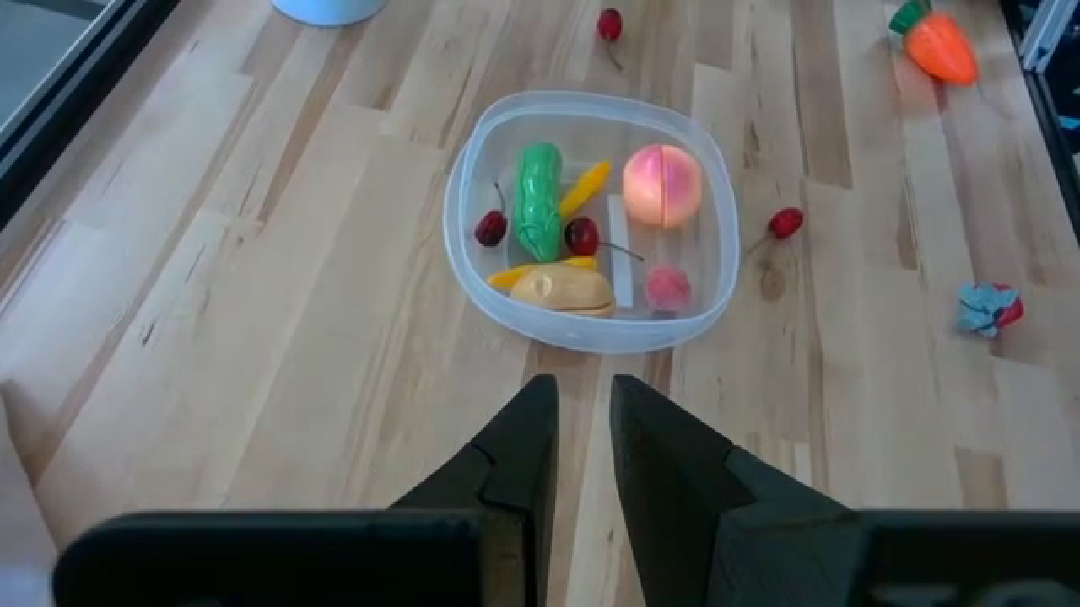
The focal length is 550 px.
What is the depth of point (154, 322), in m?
0.302
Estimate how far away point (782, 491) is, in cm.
6.2
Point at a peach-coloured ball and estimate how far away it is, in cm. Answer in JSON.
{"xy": [662, 171], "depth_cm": 33.7}
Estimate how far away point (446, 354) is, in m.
0.316
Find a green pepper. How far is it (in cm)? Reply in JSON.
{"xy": [537, 225], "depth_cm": 32.7}
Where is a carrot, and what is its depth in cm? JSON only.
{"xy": [935, 41], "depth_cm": 47.8}
